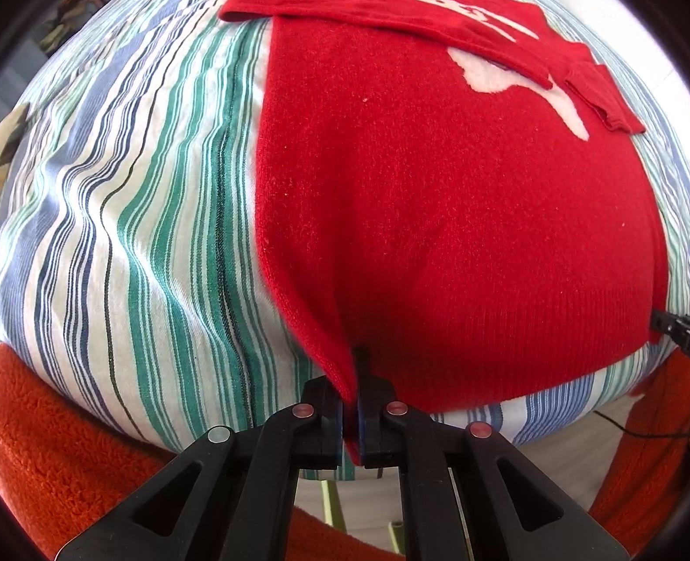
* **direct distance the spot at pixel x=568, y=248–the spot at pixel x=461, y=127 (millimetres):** 71
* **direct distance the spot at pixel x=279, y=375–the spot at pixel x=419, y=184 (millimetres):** 85
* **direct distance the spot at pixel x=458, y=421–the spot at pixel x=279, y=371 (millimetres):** 72
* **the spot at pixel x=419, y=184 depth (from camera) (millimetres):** 92
